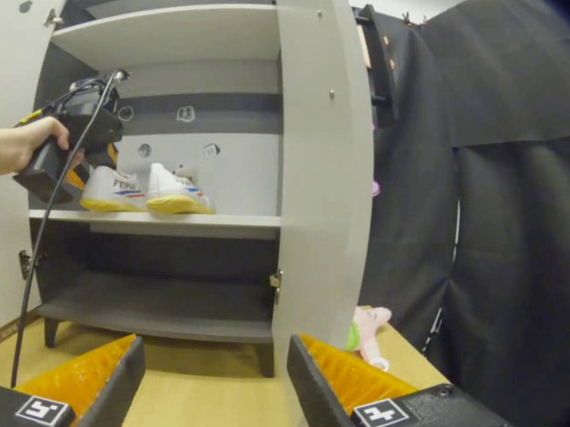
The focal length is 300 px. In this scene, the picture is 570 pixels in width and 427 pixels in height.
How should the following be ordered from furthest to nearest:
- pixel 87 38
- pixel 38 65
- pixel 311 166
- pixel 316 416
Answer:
1. pixel 87 38
2. pixel 38 65
3. pixel 311 166
4. pixel 316 416

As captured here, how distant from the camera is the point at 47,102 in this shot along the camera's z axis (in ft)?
1.28

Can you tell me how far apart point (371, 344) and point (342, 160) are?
0.59m

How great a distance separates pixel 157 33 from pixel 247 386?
0.82m

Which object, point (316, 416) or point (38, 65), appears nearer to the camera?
point (316, 416)

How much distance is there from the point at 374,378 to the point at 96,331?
64.8 centimetres

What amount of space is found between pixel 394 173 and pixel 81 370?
106.1 cm

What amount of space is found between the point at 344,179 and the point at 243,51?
60.0 cm

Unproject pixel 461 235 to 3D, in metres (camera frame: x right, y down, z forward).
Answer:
(0.716, 0.082, 0.987)

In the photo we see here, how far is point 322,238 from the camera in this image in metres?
0.24

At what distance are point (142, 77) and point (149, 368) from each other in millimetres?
786

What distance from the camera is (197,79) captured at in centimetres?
63.7

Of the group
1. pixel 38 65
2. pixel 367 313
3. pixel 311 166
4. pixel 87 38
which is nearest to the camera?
pixel 311 166

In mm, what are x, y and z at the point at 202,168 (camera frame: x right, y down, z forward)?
(-194, -124, 663)

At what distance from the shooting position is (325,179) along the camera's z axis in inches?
9.44

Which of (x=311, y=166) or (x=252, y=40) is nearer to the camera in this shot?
(x=311, y=166)

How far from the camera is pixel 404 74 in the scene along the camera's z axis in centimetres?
96.5

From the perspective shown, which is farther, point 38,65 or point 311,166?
point 38,65

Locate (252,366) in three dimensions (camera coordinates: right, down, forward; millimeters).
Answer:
(-48, 334, 484)

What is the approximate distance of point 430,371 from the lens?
0.51 metres

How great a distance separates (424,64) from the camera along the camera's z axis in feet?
3.16

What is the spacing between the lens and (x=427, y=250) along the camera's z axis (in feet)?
3.35

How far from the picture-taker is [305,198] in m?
0.30
